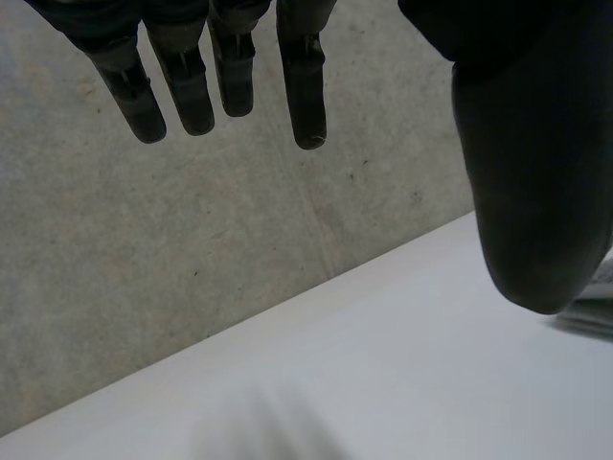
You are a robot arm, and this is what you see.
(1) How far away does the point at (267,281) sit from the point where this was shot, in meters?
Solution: 0.619 meters, roughly.
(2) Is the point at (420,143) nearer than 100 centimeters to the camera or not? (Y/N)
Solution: Y
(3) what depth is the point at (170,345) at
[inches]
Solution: Close to 22.4 inches.
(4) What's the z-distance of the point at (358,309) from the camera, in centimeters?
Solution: I'd estimate 44.6 centimeters.
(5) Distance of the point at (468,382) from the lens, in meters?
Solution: 0.239 meters.
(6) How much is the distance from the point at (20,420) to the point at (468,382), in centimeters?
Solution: My estimate is 58.1 centimeters.
